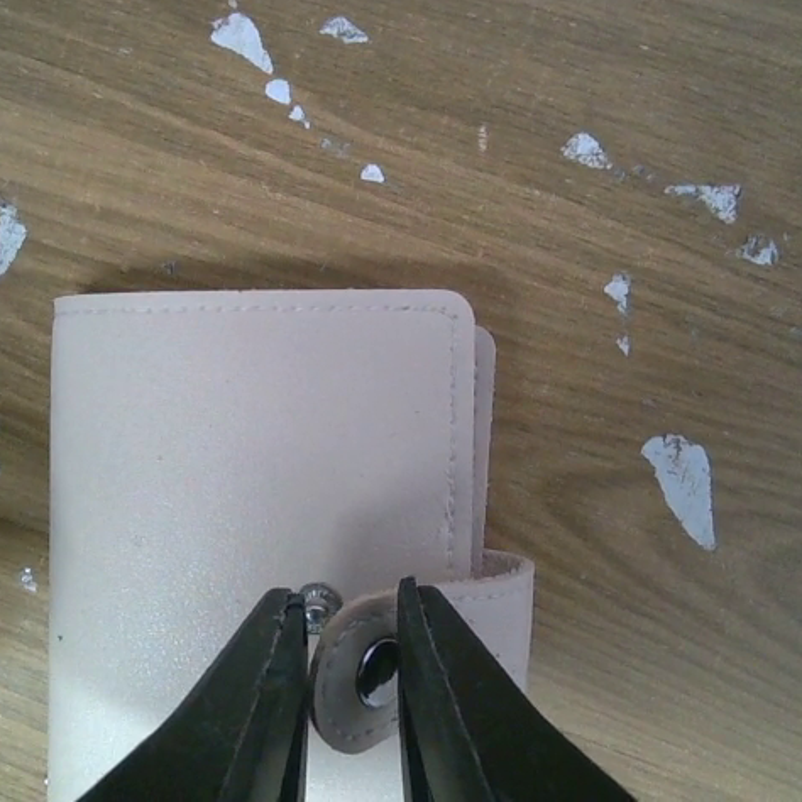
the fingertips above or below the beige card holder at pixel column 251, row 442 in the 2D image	below
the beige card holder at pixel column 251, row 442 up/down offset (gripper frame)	up by 1.8cm
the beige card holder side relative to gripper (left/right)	left
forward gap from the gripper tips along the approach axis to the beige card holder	2.2cm
